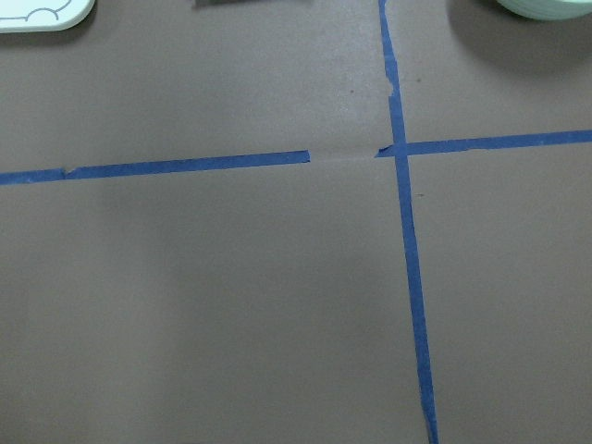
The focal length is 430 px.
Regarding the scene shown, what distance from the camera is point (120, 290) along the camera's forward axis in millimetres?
323

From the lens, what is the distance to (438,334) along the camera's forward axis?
0.315 metres

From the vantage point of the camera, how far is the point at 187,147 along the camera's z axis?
341 millimetres

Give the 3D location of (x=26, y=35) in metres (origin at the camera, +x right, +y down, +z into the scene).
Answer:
(-0.228, -0.156, 0.358)

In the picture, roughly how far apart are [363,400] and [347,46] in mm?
277

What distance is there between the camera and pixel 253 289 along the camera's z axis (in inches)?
12.69

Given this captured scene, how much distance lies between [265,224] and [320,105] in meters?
0.106

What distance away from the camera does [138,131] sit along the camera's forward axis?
0.343m

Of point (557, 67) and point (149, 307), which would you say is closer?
point (149, 307)

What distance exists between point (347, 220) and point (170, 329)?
15.6 centimetres

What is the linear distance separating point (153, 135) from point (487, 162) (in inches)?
10.47

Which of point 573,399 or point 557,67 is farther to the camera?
point 557,67

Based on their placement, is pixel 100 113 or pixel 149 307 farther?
pixel 100 113

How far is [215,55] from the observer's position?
35.3 cm

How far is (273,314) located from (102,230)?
14.7cm

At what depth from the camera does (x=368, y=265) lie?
32.4cm

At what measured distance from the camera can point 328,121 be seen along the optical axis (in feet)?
1.124

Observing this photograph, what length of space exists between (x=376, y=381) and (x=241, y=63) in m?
0.270

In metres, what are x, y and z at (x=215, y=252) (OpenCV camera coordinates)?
(-0.062, 0.025, 0.327)

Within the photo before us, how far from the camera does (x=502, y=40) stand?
13.87 inches

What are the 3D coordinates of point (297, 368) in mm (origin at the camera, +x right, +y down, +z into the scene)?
(0, 108, 313)
